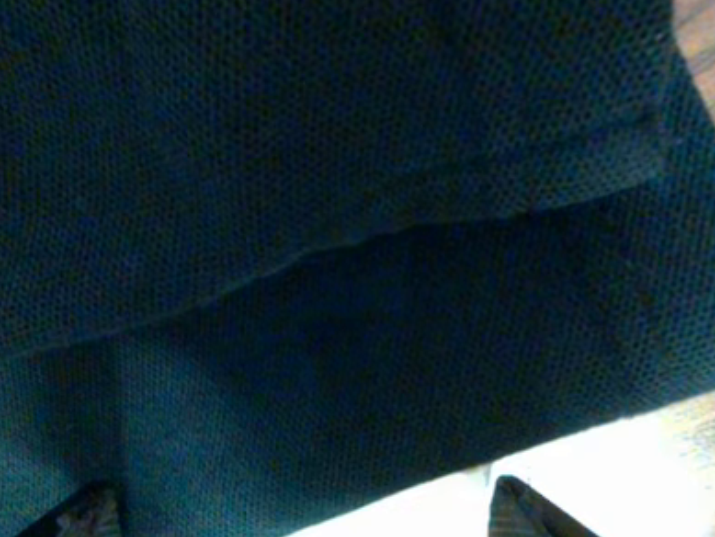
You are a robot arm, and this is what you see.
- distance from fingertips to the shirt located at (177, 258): 0.05 m
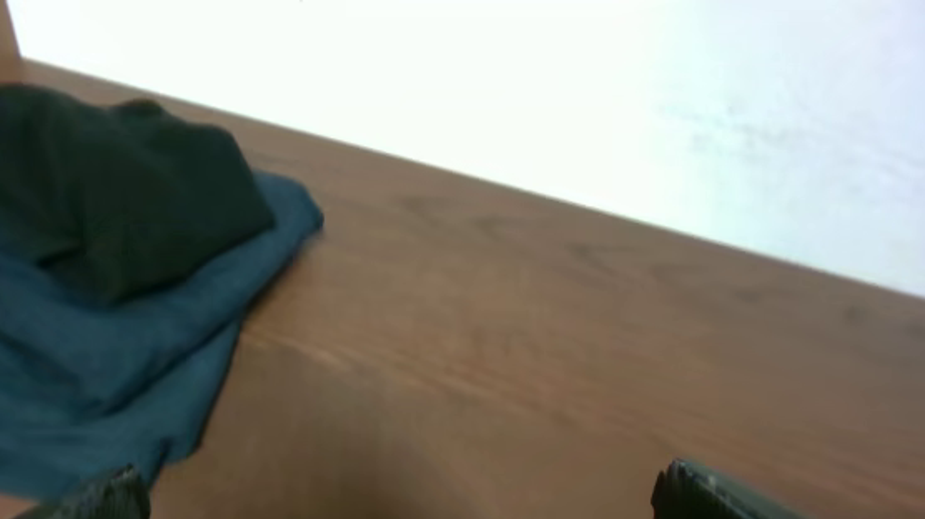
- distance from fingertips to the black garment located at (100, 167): 0.34 m
